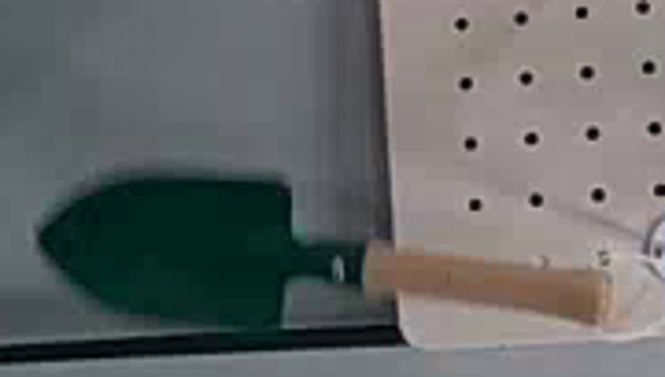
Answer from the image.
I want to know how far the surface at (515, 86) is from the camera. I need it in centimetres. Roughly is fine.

The camera is 37 centimetres from the surface at (515, 86).

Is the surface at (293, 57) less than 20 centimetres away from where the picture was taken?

No

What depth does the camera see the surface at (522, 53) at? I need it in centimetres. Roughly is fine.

Its depth is about 37 centimetres.

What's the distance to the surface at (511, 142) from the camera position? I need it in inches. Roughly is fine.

Roughly 15 inches from the viewpoint.

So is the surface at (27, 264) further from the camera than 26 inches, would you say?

No

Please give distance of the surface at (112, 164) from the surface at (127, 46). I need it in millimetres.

Roughly 65 millimetres in a straight line.

